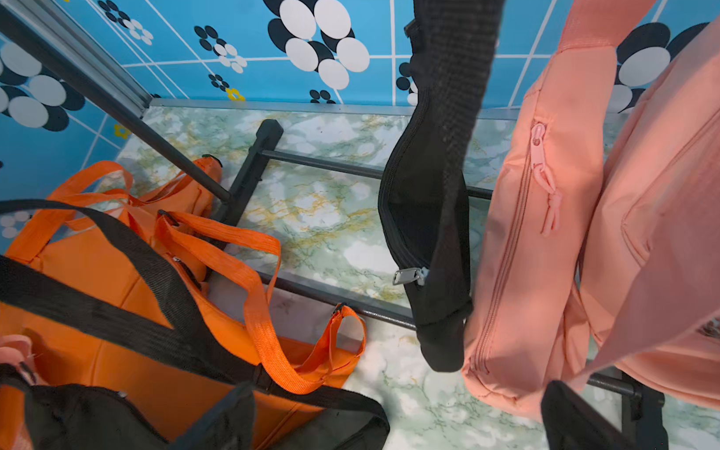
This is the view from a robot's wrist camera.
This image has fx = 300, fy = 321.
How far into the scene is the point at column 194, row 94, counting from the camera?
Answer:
66.8 cm.
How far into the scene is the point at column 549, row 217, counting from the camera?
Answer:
23.8 cm.
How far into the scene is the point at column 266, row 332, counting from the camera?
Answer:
33.3 cm.
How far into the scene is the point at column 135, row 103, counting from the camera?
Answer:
69.3 cm.
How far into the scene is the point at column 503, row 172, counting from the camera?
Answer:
25.7 cm.
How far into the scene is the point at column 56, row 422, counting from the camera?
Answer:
23.2 cm.
